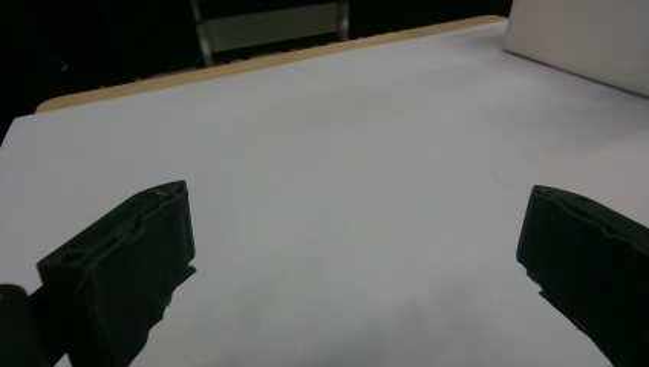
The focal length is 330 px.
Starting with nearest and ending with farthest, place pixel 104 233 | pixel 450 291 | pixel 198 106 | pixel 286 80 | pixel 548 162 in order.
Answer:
pixel 104 233 < pixel 450 291 < pixel 548 162 < pixel 198 106 < pixel 286 80

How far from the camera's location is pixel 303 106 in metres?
0.337

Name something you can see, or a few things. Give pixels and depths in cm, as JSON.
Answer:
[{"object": "white tray", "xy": [580, 38], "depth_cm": 36.3}]

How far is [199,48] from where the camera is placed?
5.240 feet

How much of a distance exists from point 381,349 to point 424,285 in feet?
0.140

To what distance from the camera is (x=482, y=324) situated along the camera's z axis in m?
0.159

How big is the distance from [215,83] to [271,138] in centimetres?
14.8

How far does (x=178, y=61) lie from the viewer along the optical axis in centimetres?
161.7

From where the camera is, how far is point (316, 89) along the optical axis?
0.369m

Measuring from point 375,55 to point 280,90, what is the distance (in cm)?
16.0

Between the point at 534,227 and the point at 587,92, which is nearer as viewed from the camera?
the point at 534,227

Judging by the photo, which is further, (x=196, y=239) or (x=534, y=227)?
(x=196, y=239)

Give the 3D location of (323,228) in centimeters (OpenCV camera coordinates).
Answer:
(-0.1, 2.8, 20.9)

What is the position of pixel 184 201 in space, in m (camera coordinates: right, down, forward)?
(-0.035, 0.004, 0.084)

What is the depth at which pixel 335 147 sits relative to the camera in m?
0.279

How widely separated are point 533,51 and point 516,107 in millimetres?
144

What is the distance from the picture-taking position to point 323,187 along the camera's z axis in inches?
9.44

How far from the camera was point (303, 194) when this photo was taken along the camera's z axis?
0.234 metres
